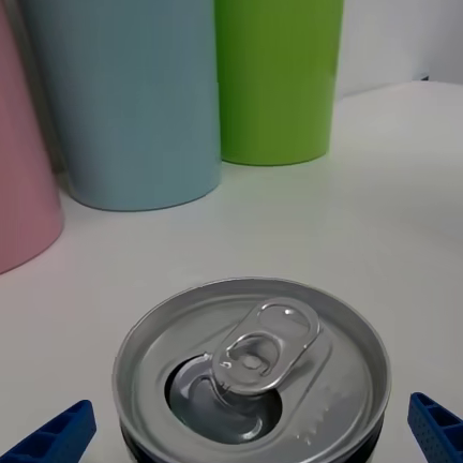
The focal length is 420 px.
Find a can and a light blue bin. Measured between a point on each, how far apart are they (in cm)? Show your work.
Can: at (252, 442), depth: about 7.0 cm
Light blue bin: at (128, 60), depth: about 30.2 cm
Offset in the image plane: about 21.2 cm
Depth offset = 30.2 - 7.0 = 23.2 cm
Distance = sqrt(offset in the image plane^2 + depth offset^2) = sqrt(21.2^2 + 23.2^2) = 31.4 cm
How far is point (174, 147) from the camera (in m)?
0.351
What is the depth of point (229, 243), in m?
0.323
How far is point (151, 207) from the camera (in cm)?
37.2
